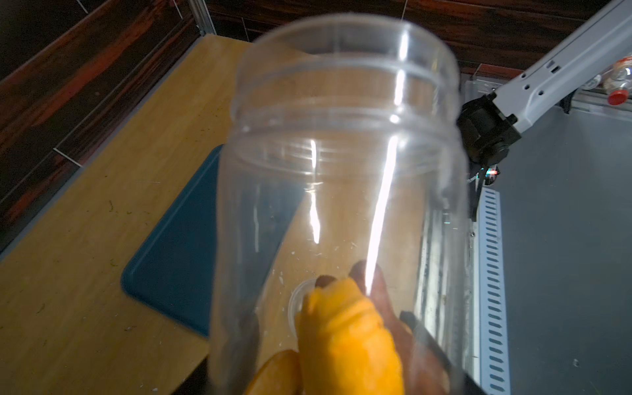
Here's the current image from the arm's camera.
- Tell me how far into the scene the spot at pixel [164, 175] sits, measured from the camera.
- 45.5 cm
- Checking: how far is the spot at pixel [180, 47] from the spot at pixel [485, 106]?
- 77.8 cm
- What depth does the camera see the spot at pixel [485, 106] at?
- 35.2 cm
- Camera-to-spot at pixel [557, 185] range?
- 45.1 cm
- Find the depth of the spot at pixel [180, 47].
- 63.6 cm
